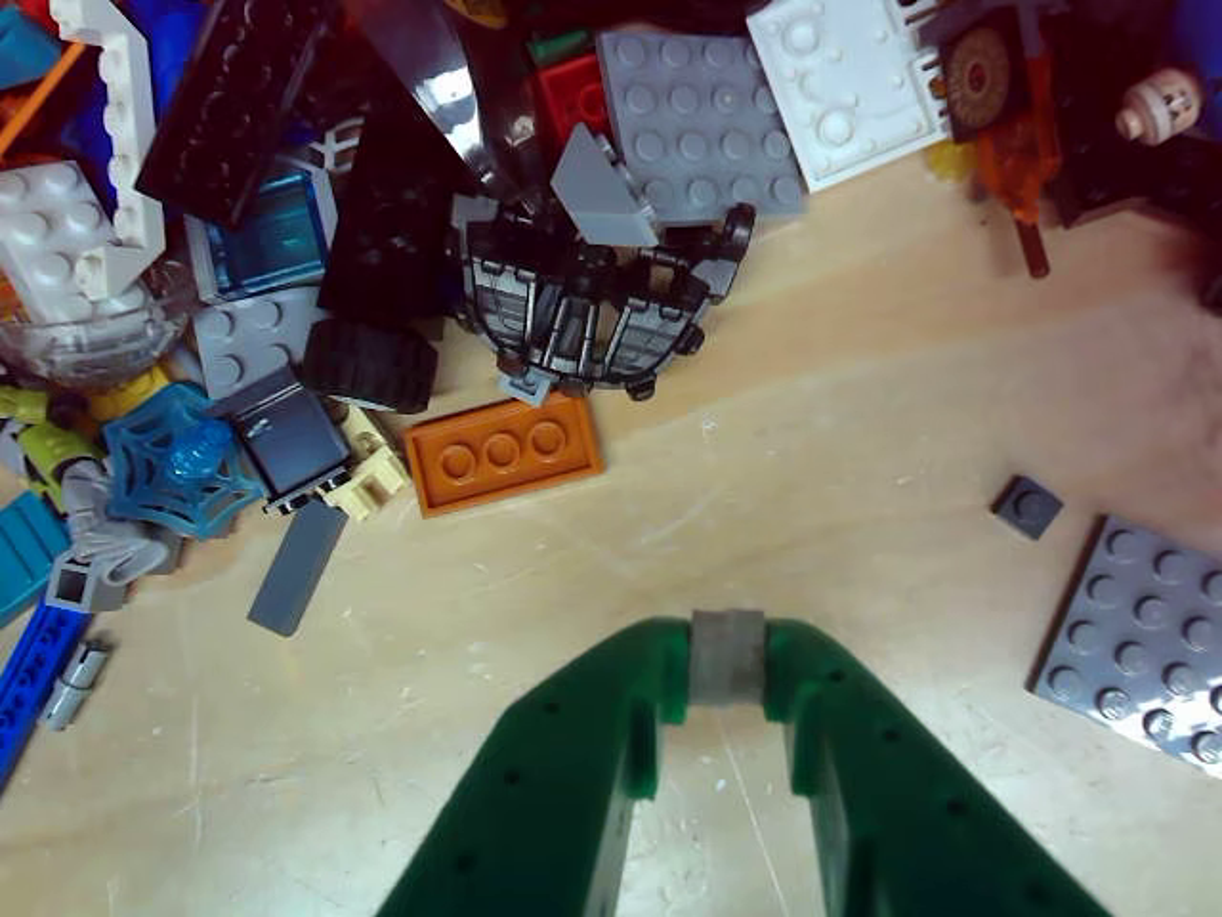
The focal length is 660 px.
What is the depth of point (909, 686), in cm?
14.1
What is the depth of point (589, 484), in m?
0.148
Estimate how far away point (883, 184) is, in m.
0.147
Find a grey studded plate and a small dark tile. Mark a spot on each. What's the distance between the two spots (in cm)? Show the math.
Grey studded plate: at (1146, 640), depth ≈ 13.5 cm
Small dark tile: at (1026, 505), depth ≈ 13.9 cm
Offset in the image plane ≈ 3.6 cm
Depth offset = 13.9 − 13.5 = 0.4 cm
Distance = √(offset in the image plane² + depth offset²) = √(3.6² + 0.4²) = 3.6 cm
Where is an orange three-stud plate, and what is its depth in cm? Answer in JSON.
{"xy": [501, 453], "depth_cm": 14.5}
